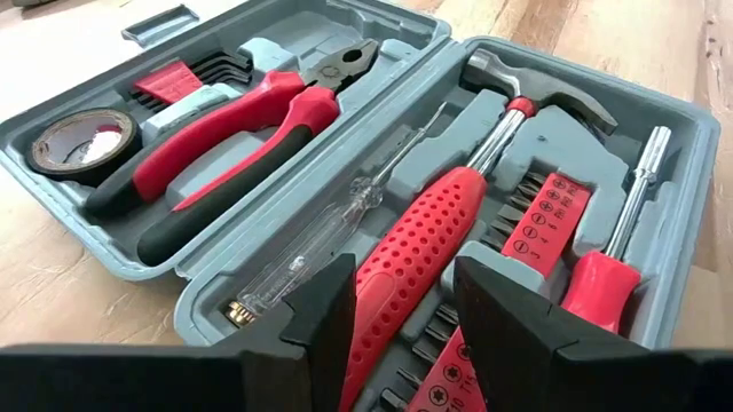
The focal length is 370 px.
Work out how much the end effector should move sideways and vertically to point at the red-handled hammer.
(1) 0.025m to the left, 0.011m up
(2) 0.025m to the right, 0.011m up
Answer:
(2)
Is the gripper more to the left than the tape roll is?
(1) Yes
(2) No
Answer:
(2)
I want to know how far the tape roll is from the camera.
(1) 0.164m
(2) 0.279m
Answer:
(1)
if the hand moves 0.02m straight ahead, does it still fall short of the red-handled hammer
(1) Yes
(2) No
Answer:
(1)
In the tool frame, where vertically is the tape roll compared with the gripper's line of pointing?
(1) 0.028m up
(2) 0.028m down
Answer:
(1)
